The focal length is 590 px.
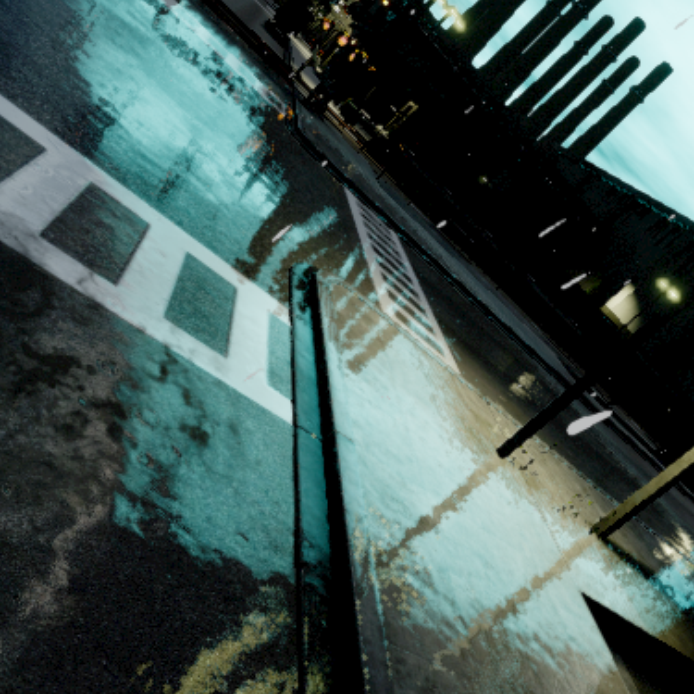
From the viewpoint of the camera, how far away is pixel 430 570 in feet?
21.3

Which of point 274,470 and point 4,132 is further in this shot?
point 4,132

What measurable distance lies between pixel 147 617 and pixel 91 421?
160 centimetres

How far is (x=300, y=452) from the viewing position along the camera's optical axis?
669 centimetres

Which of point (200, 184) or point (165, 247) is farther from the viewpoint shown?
point (200, 184)

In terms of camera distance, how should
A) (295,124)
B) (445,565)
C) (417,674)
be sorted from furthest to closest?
(295,124) > (445,565) > (417,674)

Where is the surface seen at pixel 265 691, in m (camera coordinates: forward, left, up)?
(4.36, 0.53, -2.35)

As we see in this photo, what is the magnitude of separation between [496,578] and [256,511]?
363 centimetres

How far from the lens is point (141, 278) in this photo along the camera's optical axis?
700 cm

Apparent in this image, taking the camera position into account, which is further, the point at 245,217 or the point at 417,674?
the point at 245,217

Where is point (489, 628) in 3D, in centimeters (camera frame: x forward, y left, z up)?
(653, -159, -305)

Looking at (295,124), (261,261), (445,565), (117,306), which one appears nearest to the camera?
(117,306)

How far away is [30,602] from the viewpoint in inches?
146

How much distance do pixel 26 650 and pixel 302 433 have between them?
12.2 feet

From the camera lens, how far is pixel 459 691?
17.7ft

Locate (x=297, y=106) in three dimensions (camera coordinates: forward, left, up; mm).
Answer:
(25951, 2102, 10675)

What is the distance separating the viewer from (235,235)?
33.2 ft

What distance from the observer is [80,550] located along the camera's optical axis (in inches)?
163

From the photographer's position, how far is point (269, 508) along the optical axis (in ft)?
18.9

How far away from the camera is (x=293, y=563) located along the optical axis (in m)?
5.46

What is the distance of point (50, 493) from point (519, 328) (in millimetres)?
27987

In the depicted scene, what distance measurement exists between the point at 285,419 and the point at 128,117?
645 cm

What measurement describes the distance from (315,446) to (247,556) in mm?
2002
